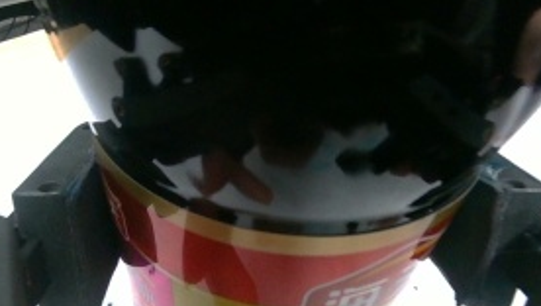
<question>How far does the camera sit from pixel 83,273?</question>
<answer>3.2 inches.</answer>
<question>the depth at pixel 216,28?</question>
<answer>1.7 inches.</answer>
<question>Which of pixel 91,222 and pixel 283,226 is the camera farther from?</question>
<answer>Pixel 91,222.</answer>
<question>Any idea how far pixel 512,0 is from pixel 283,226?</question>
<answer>1.5 inches.</answer>
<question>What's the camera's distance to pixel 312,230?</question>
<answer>2.5 inches.</answer>
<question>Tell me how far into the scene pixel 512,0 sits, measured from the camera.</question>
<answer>1.8 inches.</answer>
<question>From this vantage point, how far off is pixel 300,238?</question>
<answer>2.5 inches.</answer>
